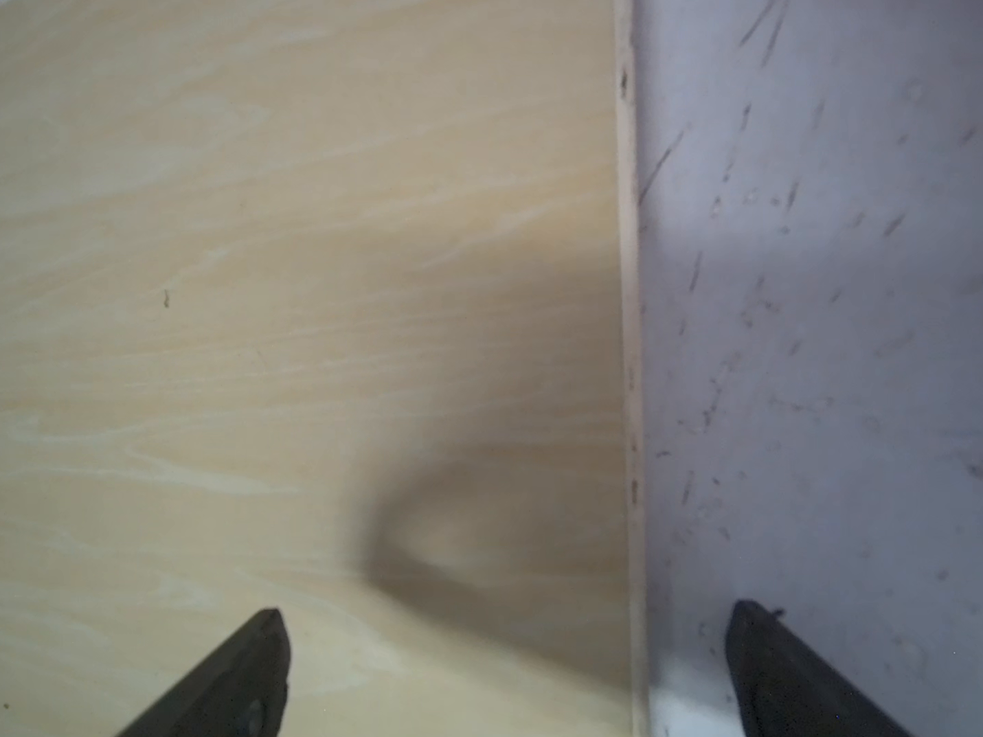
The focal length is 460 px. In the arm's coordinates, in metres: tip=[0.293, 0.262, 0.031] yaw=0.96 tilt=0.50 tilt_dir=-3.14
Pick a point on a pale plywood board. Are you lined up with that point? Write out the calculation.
Pale plywood board: at (238, 261)
Going straight down, the gripper lands at: (524, 591)
Offset right in the picture ~ -0.079 m
Offset up in the picture ~ 0.074 m
Picture right, in the arm's axes = (cos(yaw), sin(yaw)) = (cos(0.96), sin(0.96)) = (0.574, 0.819)
Picture up, in the arm's axes = (-sin(yaw), cos(yaw)) = (-0.819, 0.574)
Move = offset right * picture right + offset up * picture up = -0.079 * (0.574, 0.819) + 0.074 * (-0.819, 0.574) = (-0.106, -0.022) m
Goal = tip + move = (0.293, 0.262) + (-0.106, -0.022) = (0.187, 0.240) m
Length of the move = sqrt((-0.106)**2 + (-0.022)**2) = 0.108 m
Lined up (within 0.02 m)? 0.108 >= 0.02, so no
